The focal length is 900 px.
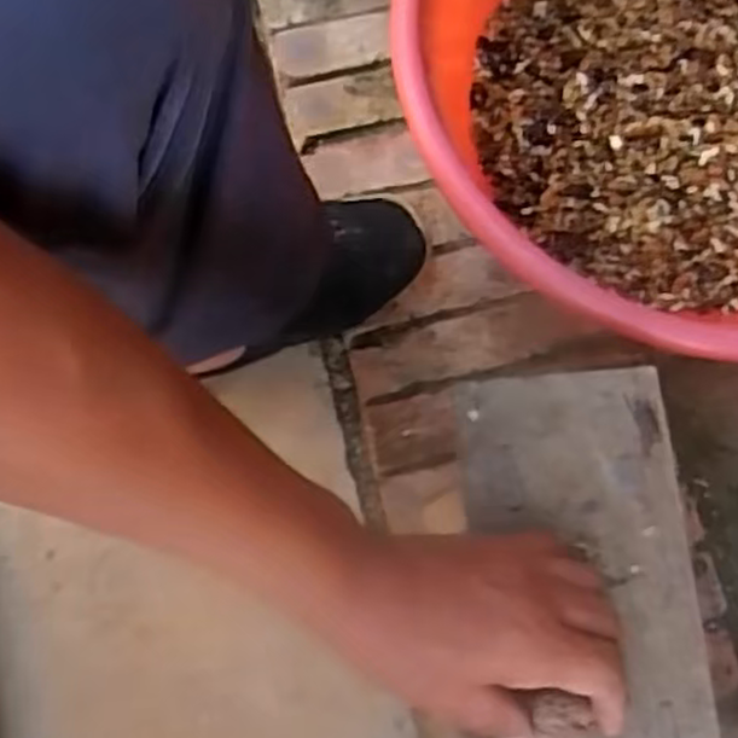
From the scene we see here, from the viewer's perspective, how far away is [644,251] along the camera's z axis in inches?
27.71

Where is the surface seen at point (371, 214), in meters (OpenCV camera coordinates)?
(0.003, -0.119, 0.697)

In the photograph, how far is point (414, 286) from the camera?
728 millimetres

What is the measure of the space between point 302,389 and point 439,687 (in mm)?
375

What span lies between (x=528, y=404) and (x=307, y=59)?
1.389 feet

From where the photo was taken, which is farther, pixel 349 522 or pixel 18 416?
pixel 349 522

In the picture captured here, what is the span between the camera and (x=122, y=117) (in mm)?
320

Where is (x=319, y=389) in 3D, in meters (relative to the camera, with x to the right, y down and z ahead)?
(-0.039, 0.017, 0.746)

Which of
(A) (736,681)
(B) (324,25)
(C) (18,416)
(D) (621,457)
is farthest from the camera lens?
(B) (324,25)

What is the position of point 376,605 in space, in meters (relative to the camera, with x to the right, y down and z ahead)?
(0.004, 0.102, 0.389)

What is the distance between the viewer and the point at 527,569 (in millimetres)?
418

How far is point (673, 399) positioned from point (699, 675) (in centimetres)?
27.7

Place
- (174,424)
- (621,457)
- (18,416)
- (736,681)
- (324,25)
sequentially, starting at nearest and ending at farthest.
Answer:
(18,416) → (174,424) → (621,457) → (736,681) → (324,25)

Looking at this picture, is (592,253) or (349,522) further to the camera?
(592,253)

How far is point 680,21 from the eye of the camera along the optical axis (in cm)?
73.9

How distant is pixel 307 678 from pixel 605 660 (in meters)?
0.35

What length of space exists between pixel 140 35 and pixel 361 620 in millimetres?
245

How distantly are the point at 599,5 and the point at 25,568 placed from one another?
2.156ft

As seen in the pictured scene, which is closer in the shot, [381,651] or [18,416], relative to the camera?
[18,416]

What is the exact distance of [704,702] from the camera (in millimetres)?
461

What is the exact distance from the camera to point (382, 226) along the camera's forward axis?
0.69 m

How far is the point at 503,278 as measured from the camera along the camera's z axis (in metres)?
0.72

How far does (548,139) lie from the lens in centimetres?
72.0
